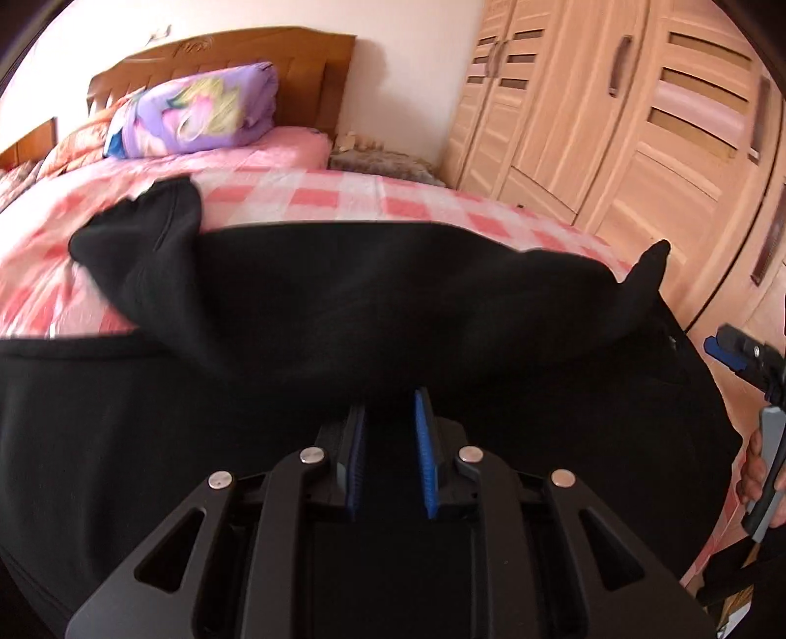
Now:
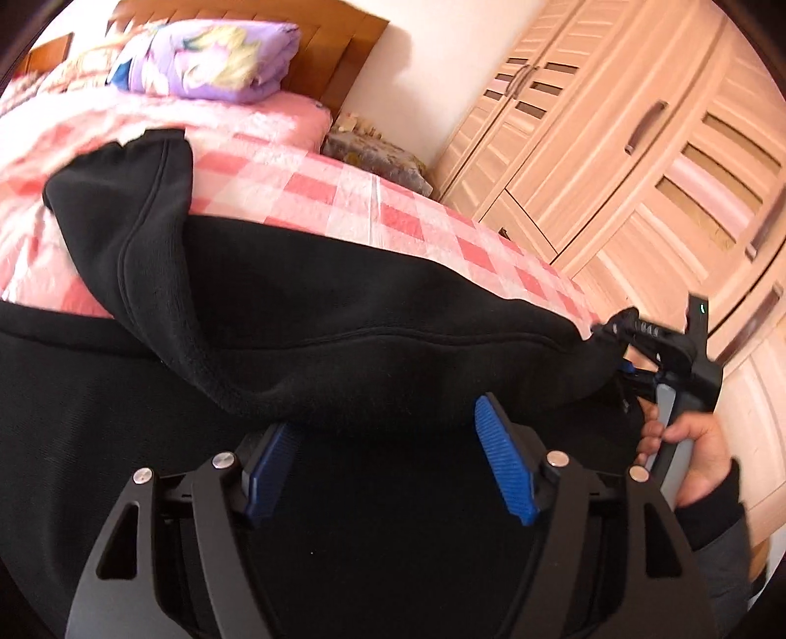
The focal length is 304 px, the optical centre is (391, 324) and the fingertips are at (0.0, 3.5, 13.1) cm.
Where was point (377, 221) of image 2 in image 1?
[383, 213]
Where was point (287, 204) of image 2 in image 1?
[295, 214]
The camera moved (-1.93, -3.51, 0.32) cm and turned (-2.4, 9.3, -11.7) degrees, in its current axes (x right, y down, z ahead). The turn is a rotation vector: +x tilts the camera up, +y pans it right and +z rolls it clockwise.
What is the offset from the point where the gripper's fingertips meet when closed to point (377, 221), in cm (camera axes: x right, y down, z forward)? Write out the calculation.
In image 1: (383, 213)
Lens distortion: too large to triangulate
Estimated depth ≈ 33.3 cm
Right of the camera ≈ -1.6 cm
Down from the camera ≈ -11.7 cm
From the fingertips = (right, down, depth) - fingertips = (-1.6, -11.7, 33.3) - (0.0, 3.5, 13.1) = (-1.6, -15.2, 20.2) cm
Would closing now pinch that exact spot? no
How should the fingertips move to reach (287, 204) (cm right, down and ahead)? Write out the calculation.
In image 1: (295, 214)
Lens distortion: noticeable, but triangulation still works here
Without the rotation = (295, 214) rotated by (2.4, -9.3, 11.7) degrees = (264, 168)
Shift in y = 168 - 204 = -36 px
Pixels from centre = 168 - 324 = -156 px
Depth = (focal length × move down - pixels from centre × move ahead) / shift = (304 × (-3.51) - (-156) × 0.32) / (-36) = (-1067.04 - (-49.92)) / (-36) = -1017.12 / (-36) = 28.3 cm
Right of the camera ≈ -10.7 cm
Down from the camera ≈ -12.4 cm
From the fingertips = (right, down, depth) - fingertips = (-10.7, -12.4, 28.3) - (0.0, 3.5, 13.1) = (-10.7, -15.9, 15.2) cm
Would closing now pinch that exact spot? no
